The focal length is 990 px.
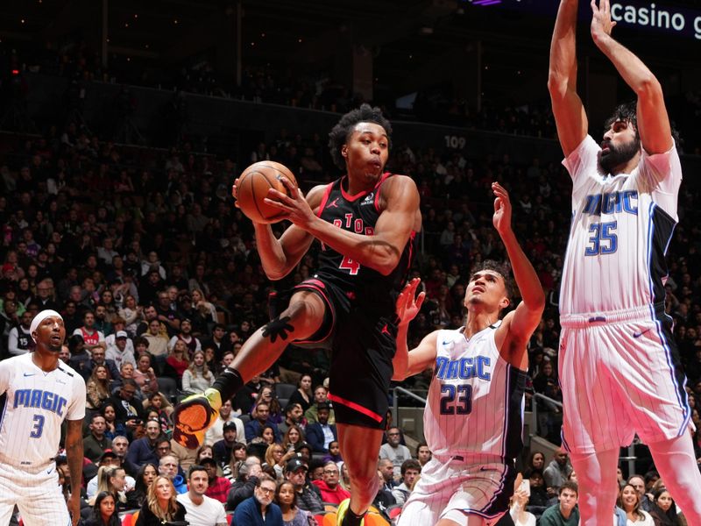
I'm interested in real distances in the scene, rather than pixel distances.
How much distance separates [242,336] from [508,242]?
10266mm

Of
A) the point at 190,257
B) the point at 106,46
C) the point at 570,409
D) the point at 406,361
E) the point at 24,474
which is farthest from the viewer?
the point at 106,46

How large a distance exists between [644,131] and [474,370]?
182 cm

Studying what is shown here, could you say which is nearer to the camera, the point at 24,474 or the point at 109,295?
the point at 24,474

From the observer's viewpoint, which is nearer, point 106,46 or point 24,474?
point 24,474

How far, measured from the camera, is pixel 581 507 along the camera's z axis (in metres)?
4.57

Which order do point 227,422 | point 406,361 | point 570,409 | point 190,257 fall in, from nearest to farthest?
point 570,409
point 406,361
point 227,422
point 190,257

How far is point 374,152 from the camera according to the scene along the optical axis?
5.31 m

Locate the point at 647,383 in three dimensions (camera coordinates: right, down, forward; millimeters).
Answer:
(1314, 534, 4387)

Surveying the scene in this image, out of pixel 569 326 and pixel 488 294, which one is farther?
pixel 488 294

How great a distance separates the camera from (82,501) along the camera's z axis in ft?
33.2

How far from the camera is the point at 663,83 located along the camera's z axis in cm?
3106

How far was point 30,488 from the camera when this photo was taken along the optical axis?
25.9 ft

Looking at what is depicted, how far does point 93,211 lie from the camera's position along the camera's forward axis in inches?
693

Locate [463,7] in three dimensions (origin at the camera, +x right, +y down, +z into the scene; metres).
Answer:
(2.72, -6.17, 23.92)

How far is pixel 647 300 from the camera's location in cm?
451

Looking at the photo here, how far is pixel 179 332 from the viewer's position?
46.9 feet

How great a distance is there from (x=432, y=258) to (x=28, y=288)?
28.2 ft

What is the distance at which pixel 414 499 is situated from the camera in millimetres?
5668

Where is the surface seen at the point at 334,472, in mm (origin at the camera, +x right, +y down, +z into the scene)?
(-187, 2405, 11398)

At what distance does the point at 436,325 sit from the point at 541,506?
16.8 feet

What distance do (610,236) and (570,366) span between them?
2.08ft

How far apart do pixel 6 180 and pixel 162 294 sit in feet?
14.6
